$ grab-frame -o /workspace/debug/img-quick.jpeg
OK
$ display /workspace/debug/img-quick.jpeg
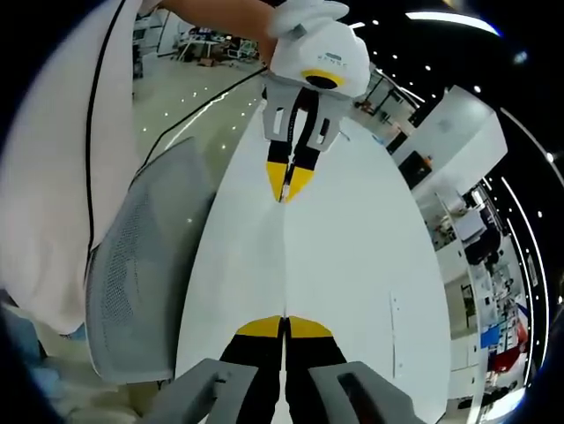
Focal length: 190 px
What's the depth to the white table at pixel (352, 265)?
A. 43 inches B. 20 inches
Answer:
B.
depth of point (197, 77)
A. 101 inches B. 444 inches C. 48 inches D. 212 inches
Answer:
A.
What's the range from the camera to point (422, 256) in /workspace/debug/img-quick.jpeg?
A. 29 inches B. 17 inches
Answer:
A.
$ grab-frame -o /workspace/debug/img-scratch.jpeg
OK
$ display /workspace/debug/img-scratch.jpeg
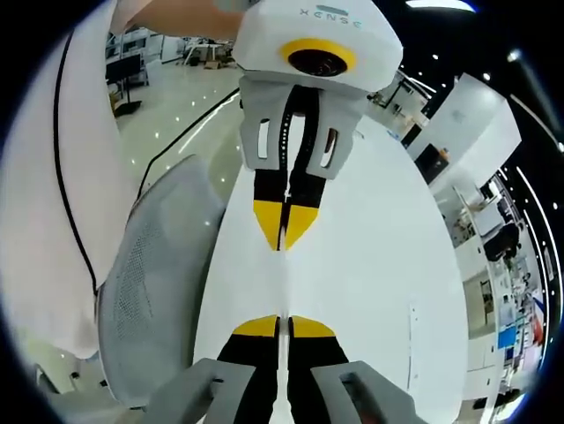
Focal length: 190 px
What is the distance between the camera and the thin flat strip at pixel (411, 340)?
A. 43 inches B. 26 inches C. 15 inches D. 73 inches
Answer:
C.
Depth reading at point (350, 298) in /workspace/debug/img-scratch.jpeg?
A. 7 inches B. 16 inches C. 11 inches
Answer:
B.
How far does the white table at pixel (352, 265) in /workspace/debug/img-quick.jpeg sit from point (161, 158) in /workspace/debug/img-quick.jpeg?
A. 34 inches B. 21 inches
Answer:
B.
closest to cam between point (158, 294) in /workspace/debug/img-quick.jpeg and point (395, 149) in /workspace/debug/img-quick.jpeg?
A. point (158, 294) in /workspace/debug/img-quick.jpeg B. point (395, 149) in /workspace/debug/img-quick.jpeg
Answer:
A.
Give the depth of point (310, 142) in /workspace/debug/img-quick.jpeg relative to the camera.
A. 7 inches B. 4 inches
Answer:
A.
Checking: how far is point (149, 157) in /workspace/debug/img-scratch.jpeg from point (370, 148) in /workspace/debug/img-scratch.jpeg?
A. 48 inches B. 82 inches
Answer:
B.
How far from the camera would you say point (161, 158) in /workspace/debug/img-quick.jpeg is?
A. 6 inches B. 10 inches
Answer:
B.
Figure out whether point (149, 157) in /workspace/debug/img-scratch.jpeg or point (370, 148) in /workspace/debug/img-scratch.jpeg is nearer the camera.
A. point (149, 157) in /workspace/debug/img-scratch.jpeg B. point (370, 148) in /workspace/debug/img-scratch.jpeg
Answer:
B.
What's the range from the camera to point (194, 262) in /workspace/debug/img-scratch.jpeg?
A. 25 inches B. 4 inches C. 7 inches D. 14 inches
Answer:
D.
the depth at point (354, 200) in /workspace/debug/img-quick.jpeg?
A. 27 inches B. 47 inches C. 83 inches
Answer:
A.
